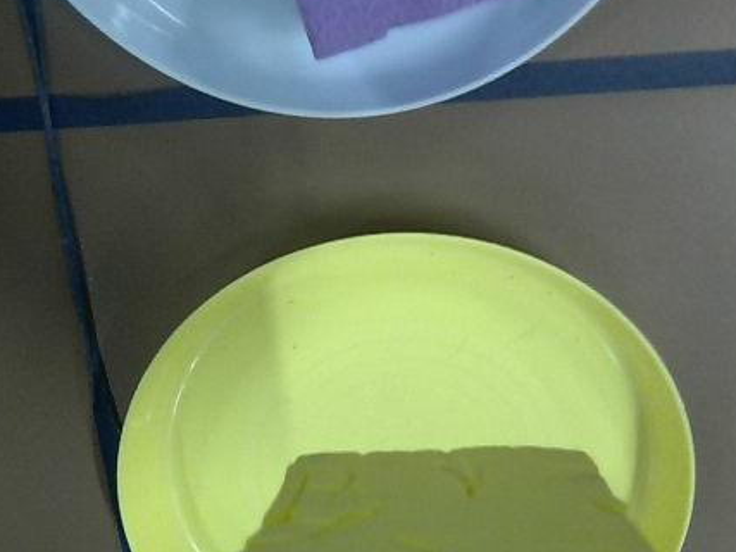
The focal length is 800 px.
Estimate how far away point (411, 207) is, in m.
0.263
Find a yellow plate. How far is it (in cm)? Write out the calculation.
Position in the image: (381, 342)
Opposite edges: (120, 456), (669, 378)
Size in the image = √((669 - 120)² + (456 - 378)²) = 555 px
Actual size ≈ 19.5 cm
Depth = focal length · actual size / size in the image = 800 · 19.5 / 555 = 28.1 cm
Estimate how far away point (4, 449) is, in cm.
30.2
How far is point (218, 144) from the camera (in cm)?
25.7
